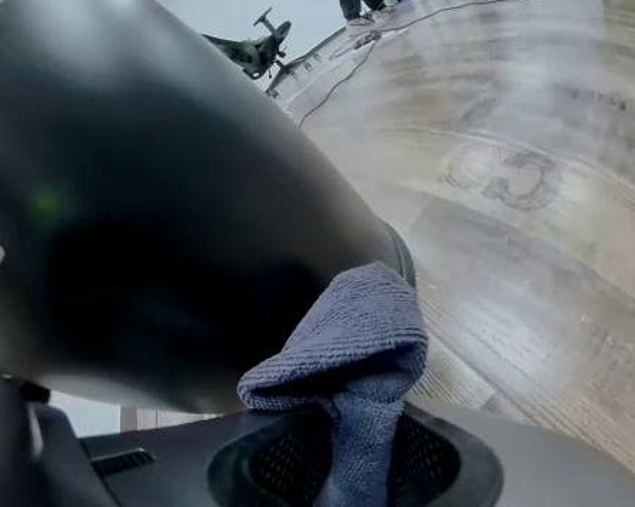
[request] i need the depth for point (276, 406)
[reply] 7.3 cm
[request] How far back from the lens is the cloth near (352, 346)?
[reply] 6.4 cm
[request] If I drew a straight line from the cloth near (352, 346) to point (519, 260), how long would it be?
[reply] 14.2 cm
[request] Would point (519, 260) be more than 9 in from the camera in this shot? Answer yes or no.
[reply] No
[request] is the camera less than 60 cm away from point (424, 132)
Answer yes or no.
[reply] Yes
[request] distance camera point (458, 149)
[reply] 19.6 cm
